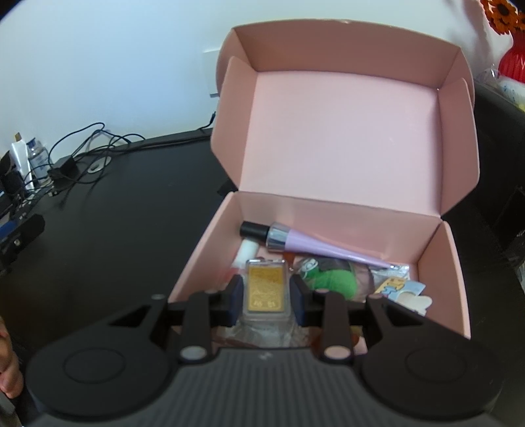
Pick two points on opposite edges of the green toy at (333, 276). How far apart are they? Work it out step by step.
True size ≈ 4.4 cm
Opposite edges: (299, 266), (357, 283)
Apparent size = √((357 − 299)² + (283 − 266)²) = 60 px
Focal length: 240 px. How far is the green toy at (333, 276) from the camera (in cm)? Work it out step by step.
Distance = focal length × true size ÷ apparent size = 240 × 4.4 ÷ 60 = 17.6 cm
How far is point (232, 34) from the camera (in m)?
0.14
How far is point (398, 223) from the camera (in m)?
0.17
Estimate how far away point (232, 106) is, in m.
0.16
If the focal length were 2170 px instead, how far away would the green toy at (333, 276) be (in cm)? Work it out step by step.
Distance = focal length × true size ÷ apparent size = 2170 × 4.4 ÷ 60 = 159.1 cm
